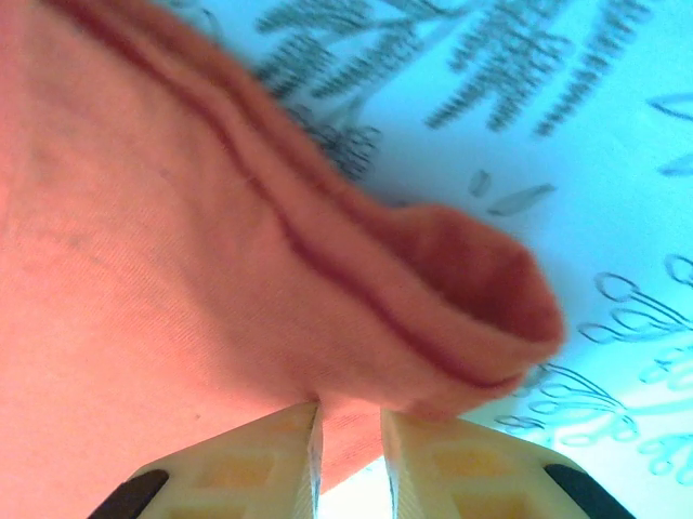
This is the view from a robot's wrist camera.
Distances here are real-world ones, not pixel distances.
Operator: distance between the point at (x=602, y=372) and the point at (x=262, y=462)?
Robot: 0.060 m.
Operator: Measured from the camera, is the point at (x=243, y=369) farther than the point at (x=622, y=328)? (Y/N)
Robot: Y.
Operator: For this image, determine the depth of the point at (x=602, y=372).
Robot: 0.074 m.
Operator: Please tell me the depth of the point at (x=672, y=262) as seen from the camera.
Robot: 0.061 m.
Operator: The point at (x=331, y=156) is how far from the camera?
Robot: 0.065 m.
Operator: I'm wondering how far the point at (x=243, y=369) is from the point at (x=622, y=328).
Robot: 0.071 m.
